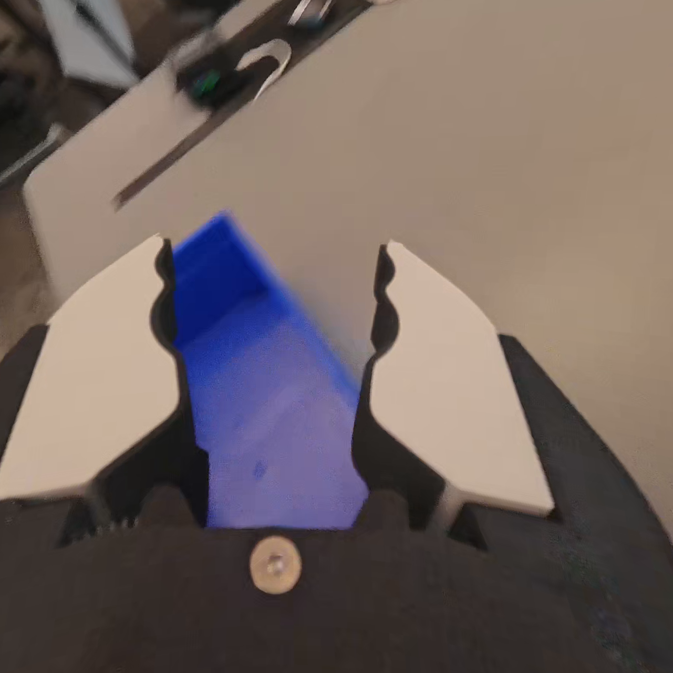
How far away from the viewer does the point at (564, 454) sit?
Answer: Approx. 7.6 centimeters
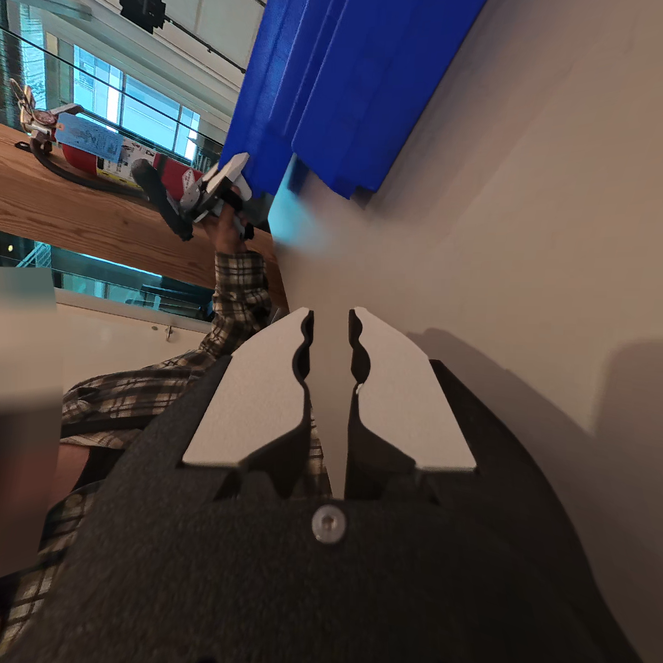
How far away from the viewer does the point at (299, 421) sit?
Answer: Approx. 7.2 centimeters
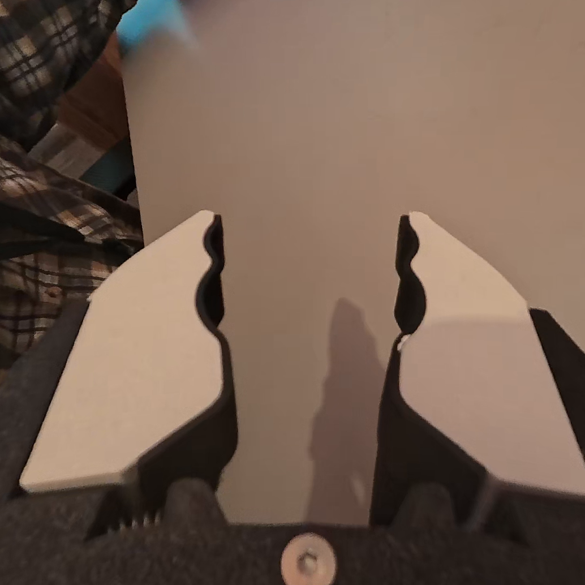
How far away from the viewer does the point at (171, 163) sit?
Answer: Approx. 42.3 centimeters
